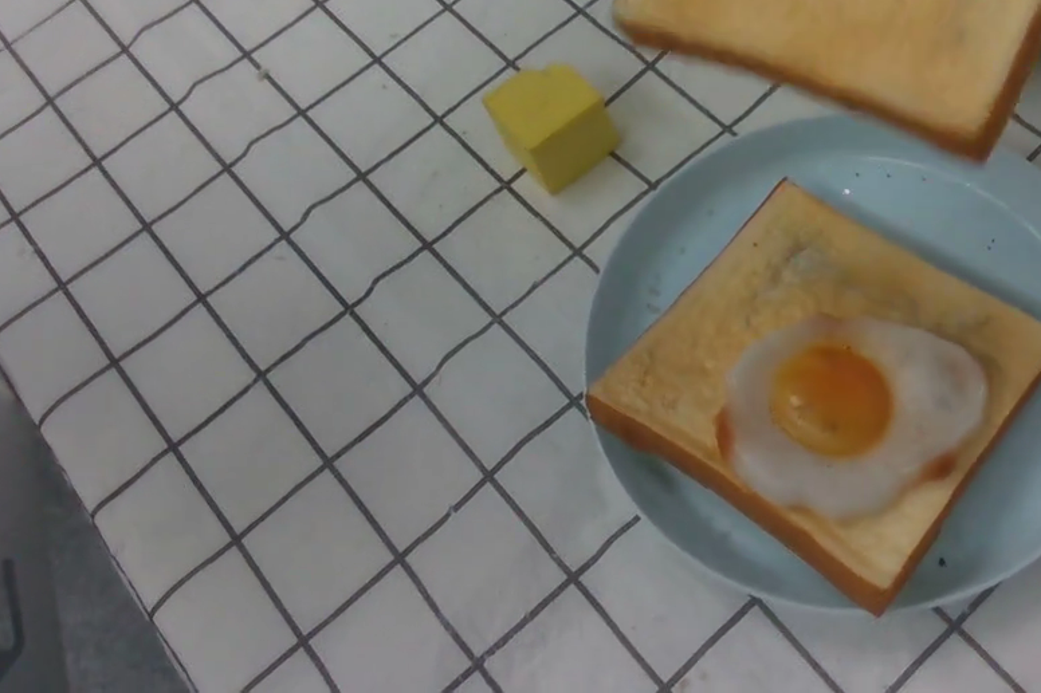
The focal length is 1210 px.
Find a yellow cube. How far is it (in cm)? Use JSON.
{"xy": [543, 105], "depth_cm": 47.0}
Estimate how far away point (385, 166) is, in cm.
50.8
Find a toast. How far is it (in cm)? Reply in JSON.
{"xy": [806, 266], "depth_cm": 43.0}
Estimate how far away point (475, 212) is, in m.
0.49
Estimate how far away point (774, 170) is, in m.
0.47
